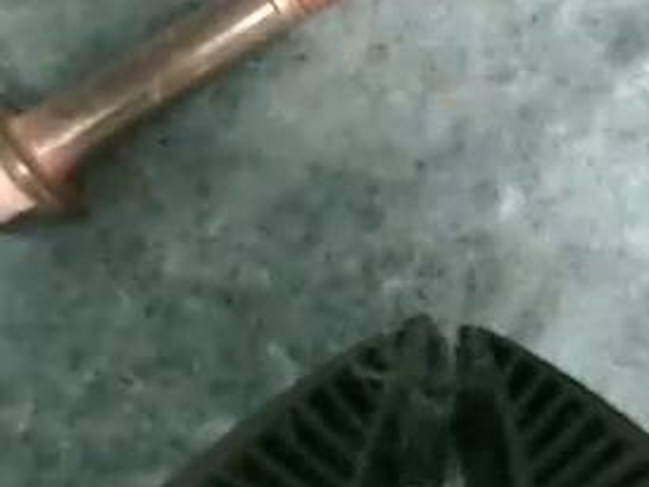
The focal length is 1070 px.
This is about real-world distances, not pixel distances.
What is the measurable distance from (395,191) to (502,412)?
1.76 inches

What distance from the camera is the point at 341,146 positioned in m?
0.15

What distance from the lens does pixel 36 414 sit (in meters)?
0.15

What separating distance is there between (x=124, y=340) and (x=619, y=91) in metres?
0.07

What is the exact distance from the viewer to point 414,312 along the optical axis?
0.14 meters

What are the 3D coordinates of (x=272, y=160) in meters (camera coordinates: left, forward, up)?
(0.007, 0.151, 0.011)

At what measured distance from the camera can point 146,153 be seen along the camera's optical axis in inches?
6.10

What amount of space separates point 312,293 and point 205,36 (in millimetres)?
37

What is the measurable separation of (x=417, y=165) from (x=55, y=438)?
59 millimetres

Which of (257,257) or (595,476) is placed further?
(257,257)

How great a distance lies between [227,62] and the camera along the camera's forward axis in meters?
0.15

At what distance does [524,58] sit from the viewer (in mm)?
145

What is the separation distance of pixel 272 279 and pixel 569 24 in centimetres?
5.4

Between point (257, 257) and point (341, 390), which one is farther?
point (257, 257)

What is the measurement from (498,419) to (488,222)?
0.04 meters

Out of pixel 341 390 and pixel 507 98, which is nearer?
pixel 341 390

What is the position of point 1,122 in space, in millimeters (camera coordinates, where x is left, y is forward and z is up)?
(41, 147, 16)

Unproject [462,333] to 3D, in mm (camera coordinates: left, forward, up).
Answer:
(-16, 125, -11)

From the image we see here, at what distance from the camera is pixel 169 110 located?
0.496 ft

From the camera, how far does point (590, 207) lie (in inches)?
5.54

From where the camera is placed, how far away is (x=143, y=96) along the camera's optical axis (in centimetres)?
14.7
